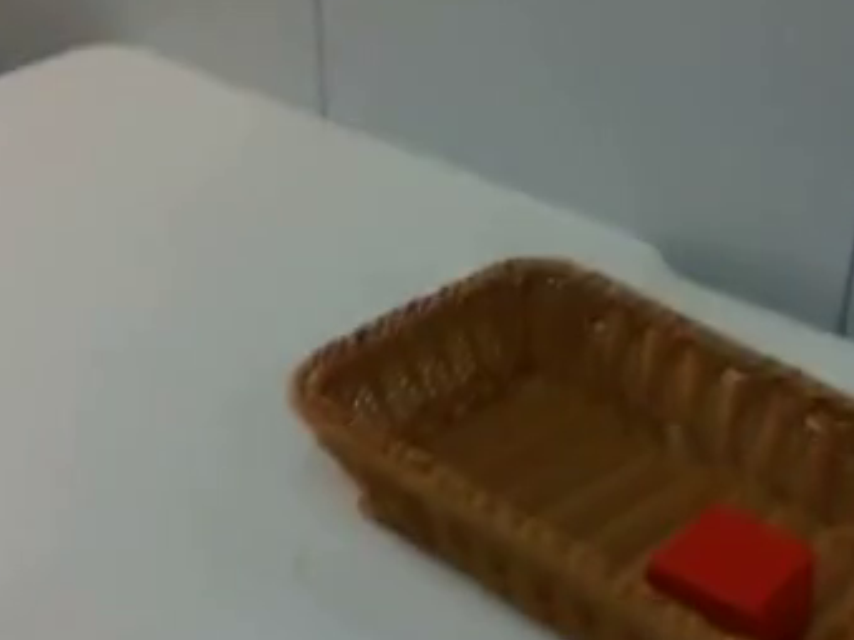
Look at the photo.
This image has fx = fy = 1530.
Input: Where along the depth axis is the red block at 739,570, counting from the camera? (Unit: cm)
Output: 58.8cm
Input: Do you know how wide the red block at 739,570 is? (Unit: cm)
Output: 6.1cm
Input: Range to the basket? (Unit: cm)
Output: 76.4cm
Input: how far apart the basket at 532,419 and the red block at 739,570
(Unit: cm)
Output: 20.4cm
